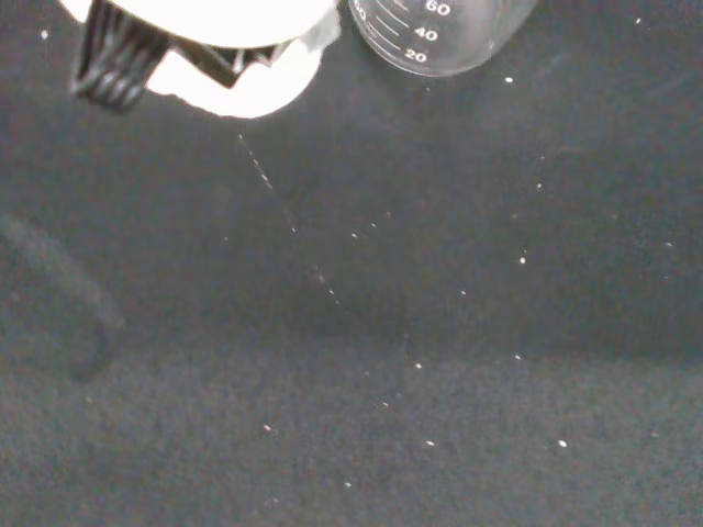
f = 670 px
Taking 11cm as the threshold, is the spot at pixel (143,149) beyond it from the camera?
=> yes
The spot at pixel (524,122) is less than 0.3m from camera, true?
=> yes
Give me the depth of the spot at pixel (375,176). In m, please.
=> 0.18m
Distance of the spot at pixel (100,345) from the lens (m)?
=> 0.17m
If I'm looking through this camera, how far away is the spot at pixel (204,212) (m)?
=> 0.18m
